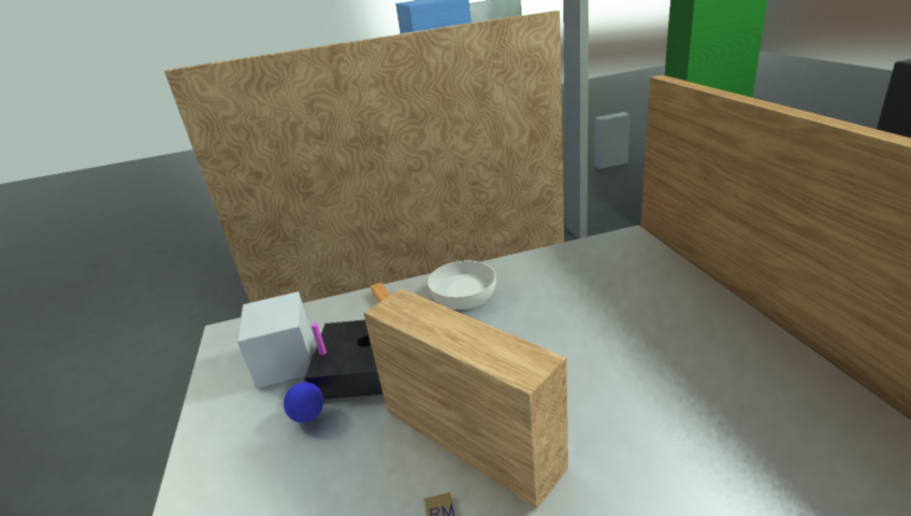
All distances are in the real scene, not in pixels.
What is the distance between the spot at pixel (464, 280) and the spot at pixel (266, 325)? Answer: 293 millimetres
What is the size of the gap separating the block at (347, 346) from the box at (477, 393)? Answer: 21 millimetres
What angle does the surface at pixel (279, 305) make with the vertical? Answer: 90°
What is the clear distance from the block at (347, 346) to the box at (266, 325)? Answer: 8 millimetres
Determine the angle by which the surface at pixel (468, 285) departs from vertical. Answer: 90°
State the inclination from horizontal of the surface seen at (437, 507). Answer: 0°
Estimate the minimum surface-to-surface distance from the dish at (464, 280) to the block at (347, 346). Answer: 79 millimetres
